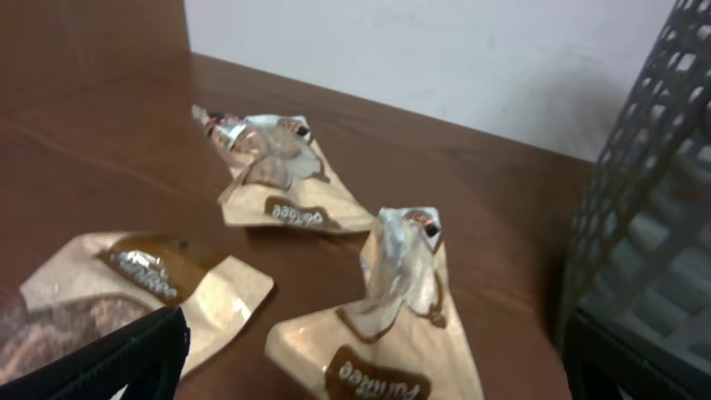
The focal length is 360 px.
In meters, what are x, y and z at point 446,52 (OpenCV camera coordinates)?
(0.134, -0.226, 0.549)

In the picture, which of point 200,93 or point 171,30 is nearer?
point 200,93

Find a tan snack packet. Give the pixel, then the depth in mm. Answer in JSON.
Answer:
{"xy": [382, 317], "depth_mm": 245}

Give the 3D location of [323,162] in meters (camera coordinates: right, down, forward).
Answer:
(-0.043, -0.047, 0.451)

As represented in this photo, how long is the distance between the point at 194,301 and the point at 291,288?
7.7cm

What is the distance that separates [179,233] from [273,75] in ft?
1.369

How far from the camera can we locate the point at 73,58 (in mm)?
505

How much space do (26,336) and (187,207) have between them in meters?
0.182

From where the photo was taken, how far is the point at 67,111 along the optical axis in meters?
0.472

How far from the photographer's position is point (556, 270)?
363 mm

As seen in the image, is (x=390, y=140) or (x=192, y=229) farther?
(x=390, y=140)

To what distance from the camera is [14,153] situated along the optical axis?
1.278 feet

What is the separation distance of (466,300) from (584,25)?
0.412 metres

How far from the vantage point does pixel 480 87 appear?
560mm

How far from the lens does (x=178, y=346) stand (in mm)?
74

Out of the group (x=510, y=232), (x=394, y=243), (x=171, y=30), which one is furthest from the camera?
(x=171, y=30)

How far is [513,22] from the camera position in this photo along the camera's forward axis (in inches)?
19.66

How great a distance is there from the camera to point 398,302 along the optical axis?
0.261 metres
